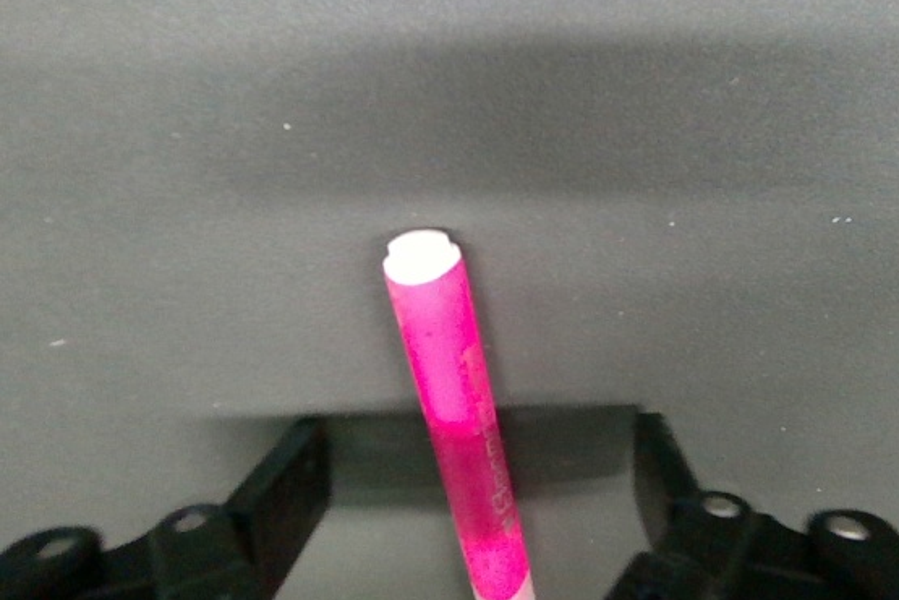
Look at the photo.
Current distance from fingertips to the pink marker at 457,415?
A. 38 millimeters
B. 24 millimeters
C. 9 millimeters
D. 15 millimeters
A
